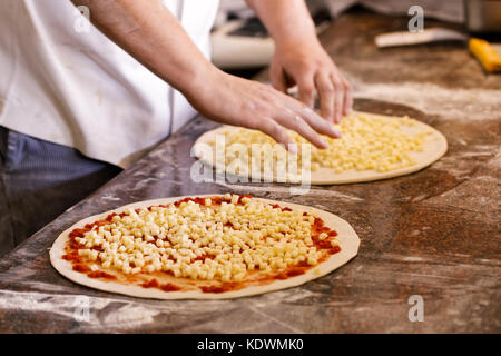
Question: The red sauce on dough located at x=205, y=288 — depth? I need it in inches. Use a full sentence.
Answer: From where the picture was taken, the red sauce on dough located at x=205, y=288 is about 40.8 in away.

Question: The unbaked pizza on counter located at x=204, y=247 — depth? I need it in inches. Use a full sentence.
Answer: From where the picture was taken, the unbaked pizza on counter located at x=204, y=247 is about 43.8 in away.

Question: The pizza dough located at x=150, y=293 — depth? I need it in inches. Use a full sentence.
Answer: From where the picture was taken, the pizza dough located at x=150, y=293 is about 40.7 in away.

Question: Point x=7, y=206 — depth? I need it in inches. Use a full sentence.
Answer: From where the picture was taken, point x=7, y=206 is about 55.1 in away.

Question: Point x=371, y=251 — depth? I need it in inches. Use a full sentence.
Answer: From where the picture was taken, point x=371, y=251 is about 43.5 in away.

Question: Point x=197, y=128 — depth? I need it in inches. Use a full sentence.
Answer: From where the picture was taken, point x=197, y=128 is about 59.9 in away.

